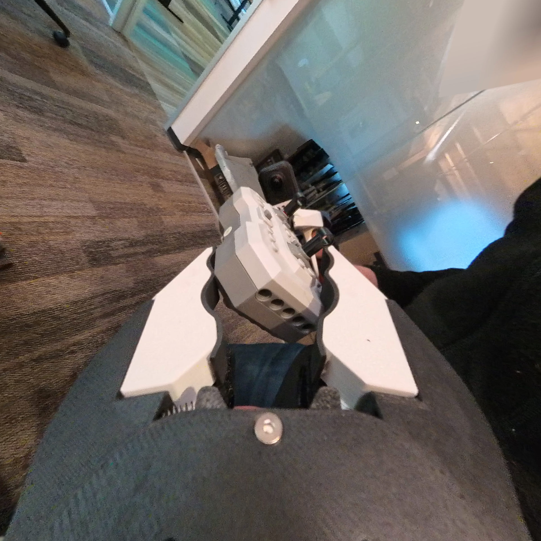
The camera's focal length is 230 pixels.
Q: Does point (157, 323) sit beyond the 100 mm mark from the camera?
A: No
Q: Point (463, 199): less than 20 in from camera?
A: No
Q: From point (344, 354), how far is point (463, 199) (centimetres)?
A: Point (463, 199) lies at a distance from point (344, 354) of about 145.1 cm.
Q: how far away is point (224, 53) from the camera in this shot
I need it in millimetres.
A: Point (224, 53) appears at a camera distance of 1431 mm.
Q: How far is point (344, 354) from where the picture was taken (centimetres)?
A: Point (344, 354) appears at a camera distance of 6.9 cm.
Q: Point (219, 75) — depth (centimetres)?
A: The camera is separated from point (219, 75) by 148.6 cm.
